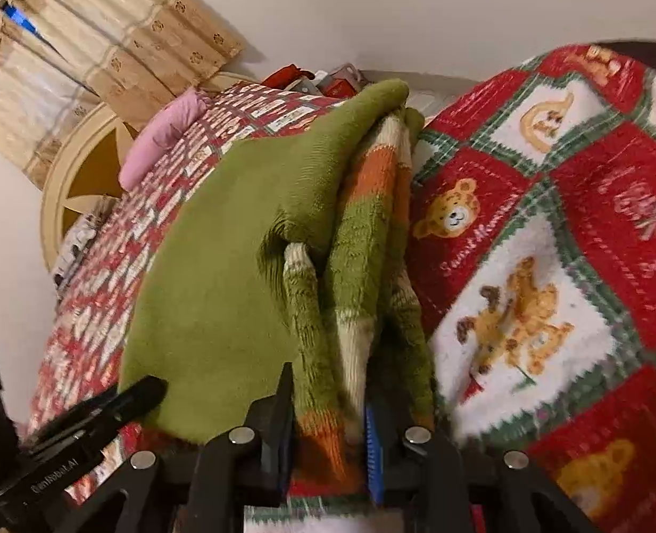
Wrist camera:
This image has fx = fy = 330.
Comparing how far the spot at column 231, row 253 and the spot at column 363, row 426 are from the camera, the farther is the spot at column 231, row 253.
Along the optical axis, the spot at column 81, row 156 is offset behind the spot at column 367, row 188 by 52.9 inches.
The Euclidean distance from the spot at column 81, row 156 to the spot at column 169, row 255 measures 77.6 inches.
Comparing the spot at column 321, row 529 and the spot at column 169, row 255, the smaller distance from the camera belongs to the spot at column 321, row 529.
